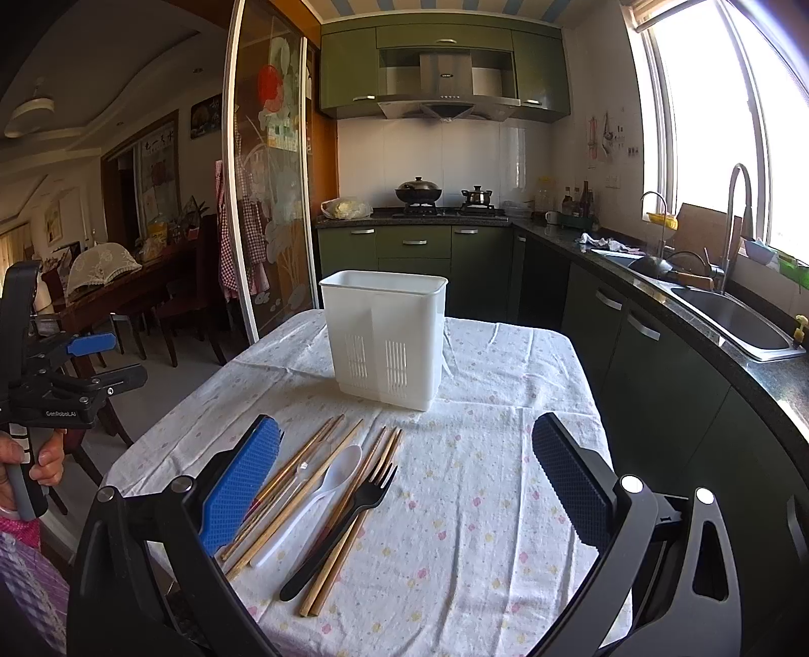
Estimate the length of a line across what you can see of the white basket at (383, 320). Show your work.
Actual size ~ 16.2 cm
Edge pixels: (375, 399), (384, 272)
Apparent size = sqrt((384 - 375)**2 + (399 - 272)**2) = 127 px
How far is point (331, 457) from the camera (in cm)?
31.0
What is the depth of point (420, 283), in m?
0.365
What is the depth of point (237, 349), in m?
2.008
